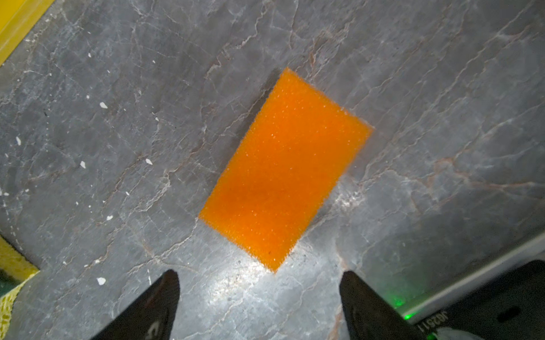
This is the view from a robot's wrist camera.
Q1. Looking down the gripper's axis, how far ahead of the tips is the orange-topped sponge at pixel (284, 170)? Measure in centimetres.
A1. roughly 5 cm

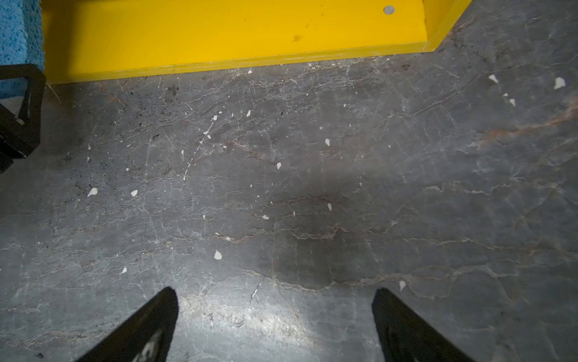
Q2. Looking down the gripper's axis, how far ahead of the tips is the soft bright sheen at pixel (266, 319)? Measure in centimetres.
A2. roughly 4 cm

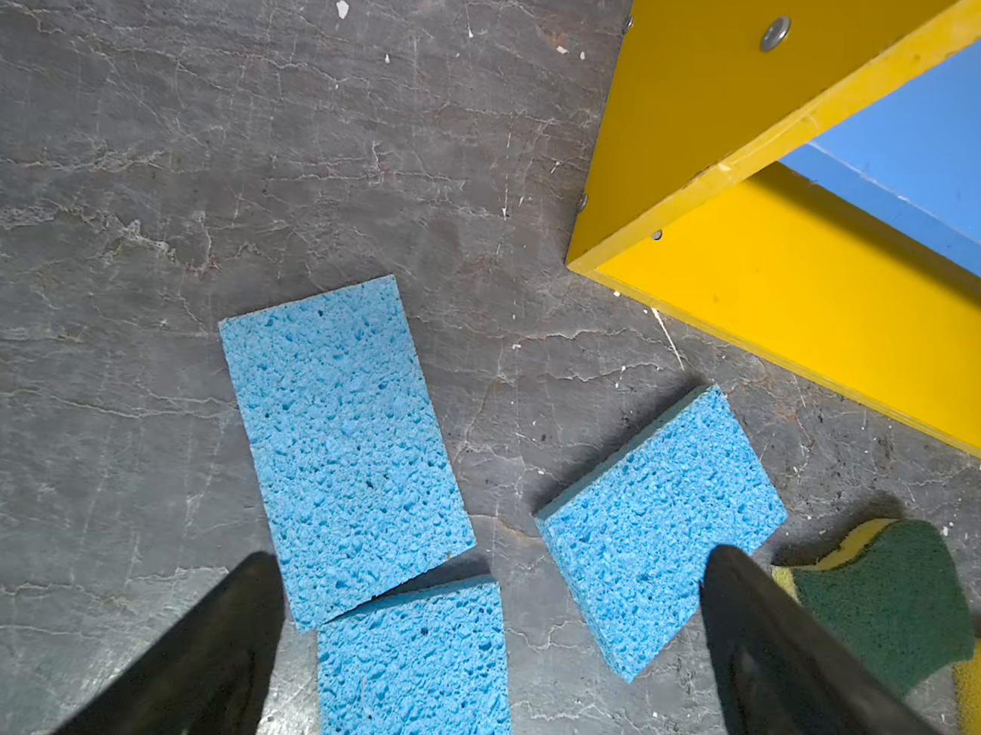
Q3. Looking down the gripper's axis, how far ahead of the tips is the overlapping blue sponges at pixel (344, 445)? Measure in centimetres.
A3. roughly 10 cm

